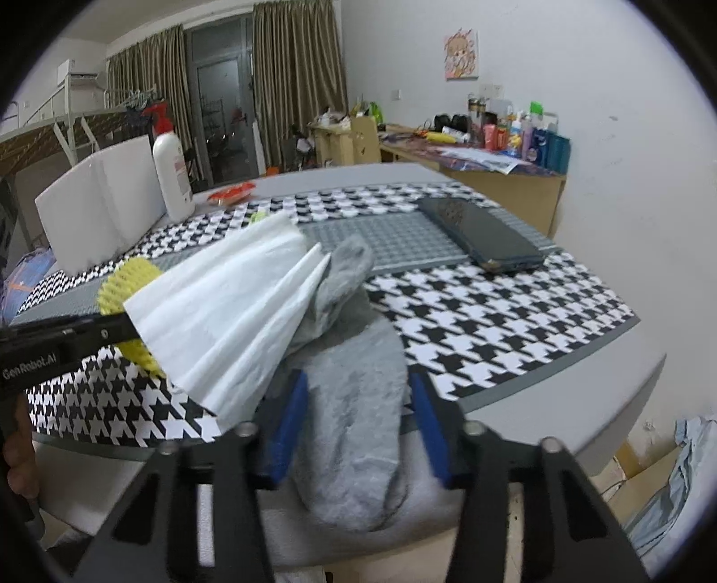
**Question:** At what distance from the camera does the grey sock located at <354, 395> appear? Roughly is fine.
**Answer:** It's about 11 cm away.

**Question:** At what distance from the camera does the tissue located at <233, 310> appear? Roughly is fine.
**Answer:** It's about 12 cm away.

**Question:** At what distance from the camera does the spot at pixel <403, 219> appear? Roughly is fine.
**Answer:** It's about 30 cm away.

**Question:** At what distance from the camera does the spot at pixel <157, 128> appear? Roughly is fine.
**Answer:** It's about 26 cm away.

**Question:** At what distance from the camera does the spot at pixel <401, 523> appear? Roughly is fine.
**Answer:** It's about 8 cm away.

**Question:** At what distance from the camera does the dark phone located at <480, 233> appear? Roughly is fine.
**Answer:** It's about 24 cm away.

